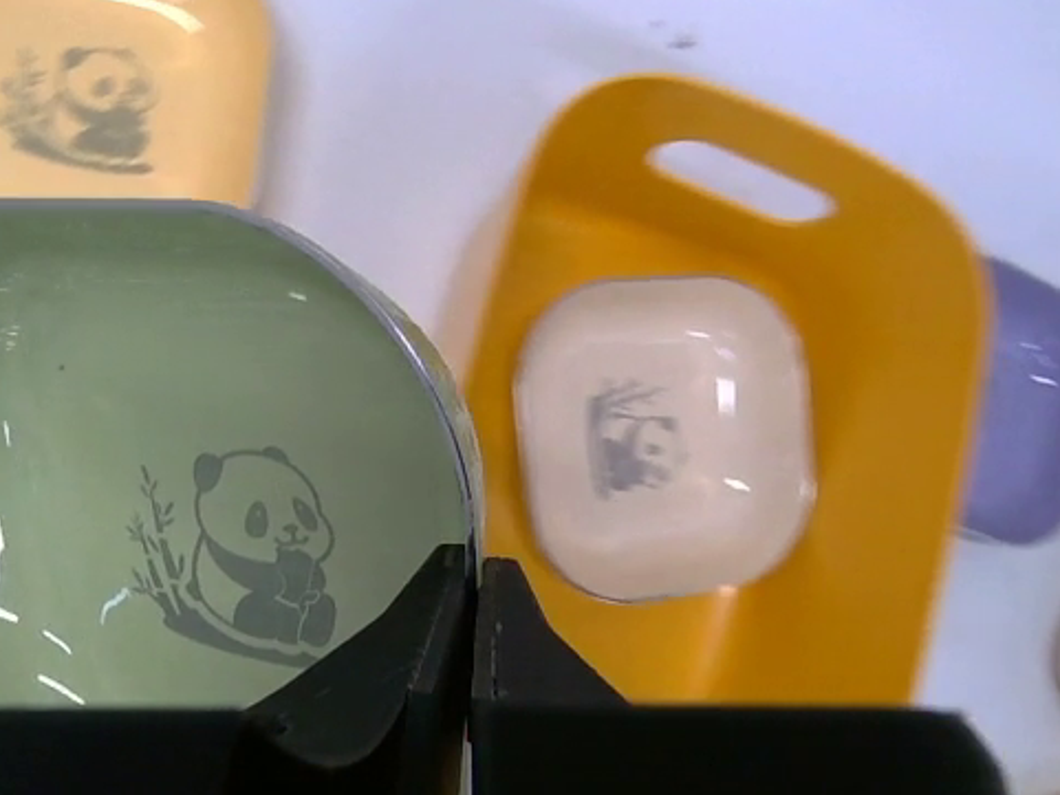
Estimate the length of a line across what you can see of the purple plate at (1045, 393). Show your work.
Real span ≈ 14.4 cm
Edge pixels: (1026, 542), (1050, 285)
Span in the image = √((1050 - 1026)² + (542 - 285)²) = 258 px
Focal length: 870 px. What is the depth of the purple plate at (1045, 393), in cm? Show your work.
Distance from the camera = focal length · real span / span in the image = 870 · 14.4 / 258 = 48.6 cm
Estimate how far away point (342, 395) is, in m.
0.166
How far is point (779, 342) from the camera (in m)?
0.409
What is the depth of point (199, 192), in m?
0.351
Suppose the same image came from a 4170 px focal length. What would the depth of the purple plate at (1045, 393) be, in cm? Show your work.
Distance from the camera = focal length · real span / span in the image = 4170 · 14.4 / 258 = 232.7 cm
